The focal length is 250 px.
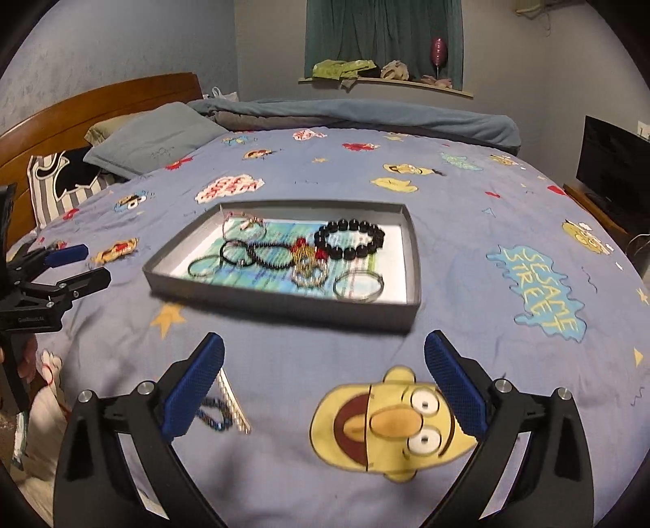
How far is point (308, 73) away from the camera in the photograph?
5.944 feet

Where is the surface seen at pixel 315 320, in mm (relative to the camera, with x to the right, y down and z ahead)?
(-5, 45, 206)

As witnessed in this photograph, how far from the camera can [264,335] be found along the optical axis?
0.671 ft

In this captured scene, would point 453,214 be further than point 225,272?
Yes

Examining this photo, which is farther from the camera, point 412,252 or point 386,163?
point 386,163

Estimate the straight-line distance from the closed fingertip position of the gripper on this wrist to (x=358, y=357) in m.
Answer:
0.07

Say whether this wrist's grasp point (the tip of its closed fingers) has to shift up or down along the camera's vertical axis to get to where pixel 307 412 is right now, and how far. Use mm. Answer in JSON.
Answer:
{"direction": "down", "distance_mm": 67}

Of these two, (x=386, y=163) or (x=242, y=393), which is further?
(x=386, y=163)

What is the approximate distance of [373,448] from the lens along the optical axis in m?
0.13

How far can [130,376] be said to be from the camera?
178 millimetres

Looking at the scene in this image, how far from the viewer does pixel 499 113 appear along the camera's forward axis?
1.54m

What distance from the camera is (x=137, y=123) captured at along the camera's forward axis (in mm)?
771

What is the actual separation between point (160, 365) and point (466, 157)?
0.94 meters

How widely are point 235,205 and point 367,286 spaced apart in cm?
25.7

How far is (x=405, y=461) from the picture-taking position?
12.0 cm

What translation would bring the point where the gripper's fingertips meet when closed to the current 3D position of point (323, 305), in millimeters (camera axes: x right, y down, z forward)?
(1, -7, 62)

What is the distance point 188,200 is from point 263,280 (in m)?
0.36

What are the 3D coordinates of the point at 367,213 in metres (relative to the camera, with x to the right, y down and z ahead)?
(0.063, -0.074, 0.337)

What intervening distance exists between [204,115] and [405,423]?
162.9 cm

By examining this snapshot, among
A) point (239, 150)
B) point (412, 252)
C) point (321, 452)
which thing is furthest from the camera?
point (239, 150)

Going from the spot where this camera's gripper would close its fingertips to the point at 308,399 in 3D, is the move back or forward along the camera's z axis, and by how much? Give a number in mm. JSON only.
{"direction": "forward", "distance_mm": 33}

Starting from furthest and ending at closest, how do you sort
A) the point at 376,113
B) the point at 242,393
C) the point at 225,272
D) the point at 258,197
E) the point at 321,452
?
the point at 376,113
the point at 258,197
the point at 225,272
the point at 242,393
the point at 321,452

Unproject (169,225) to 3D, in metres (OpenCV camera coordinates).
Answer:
(-0.286, -0.078, 0.405)

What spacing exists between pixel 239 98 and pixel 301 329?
8.953 ft

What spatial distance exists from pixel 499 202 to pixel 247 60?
2617 mm

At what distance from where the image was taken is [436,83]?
1.72 m

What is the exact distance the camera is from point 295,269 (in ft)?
0.88
